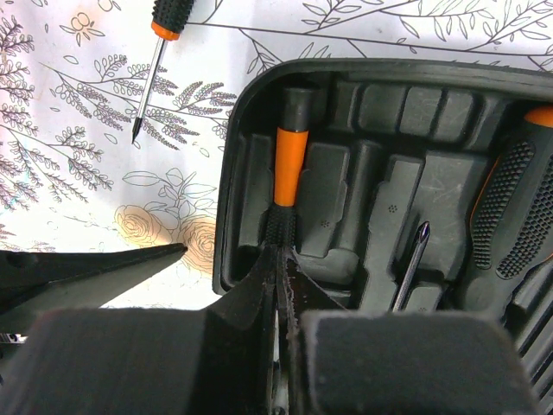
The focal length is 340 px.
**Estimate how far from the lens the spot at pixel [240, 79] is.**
about 14.3 cm

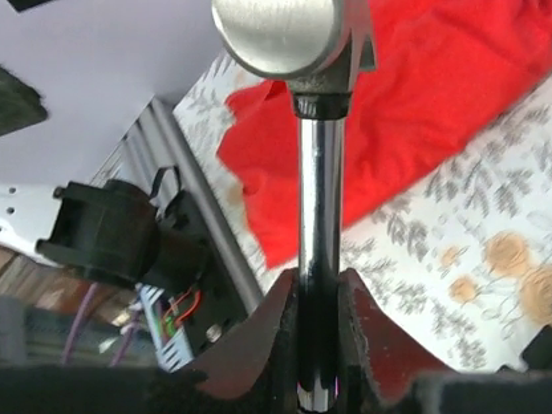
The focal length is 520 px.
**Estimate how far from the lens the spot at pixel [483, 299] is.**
about 33.4 cm

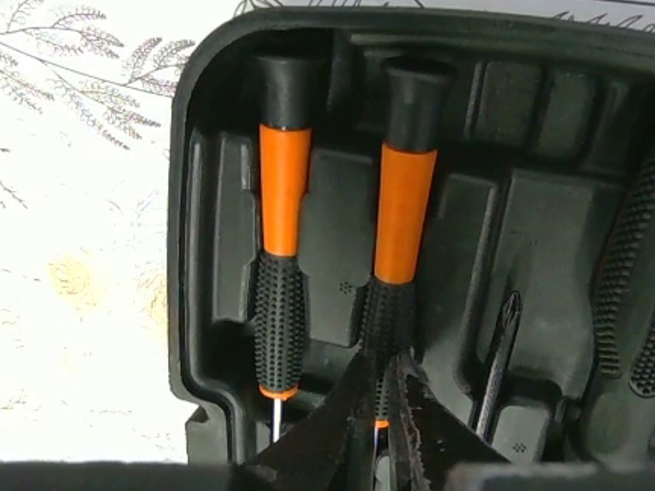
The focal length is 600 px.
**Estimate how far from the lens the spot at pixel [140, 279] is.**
about 20.0 cm

